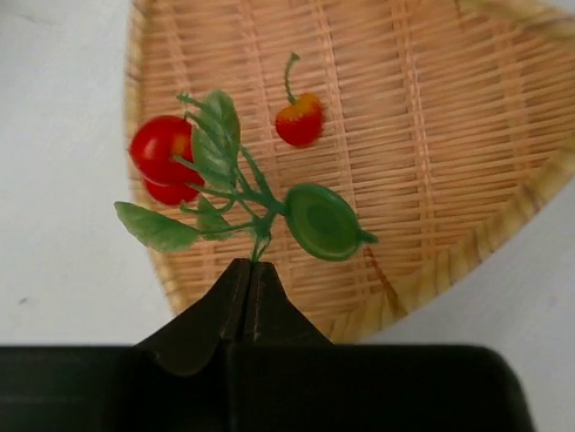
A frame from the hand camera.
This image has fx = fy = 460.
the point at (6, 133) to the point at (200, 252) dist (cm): 15
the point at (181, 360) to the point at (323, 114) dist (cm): 19
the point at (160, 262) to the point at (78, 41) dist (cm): 14
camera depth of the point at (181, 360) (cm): 7
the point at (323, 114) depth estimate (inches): 9
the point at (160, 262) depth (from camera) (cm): 23
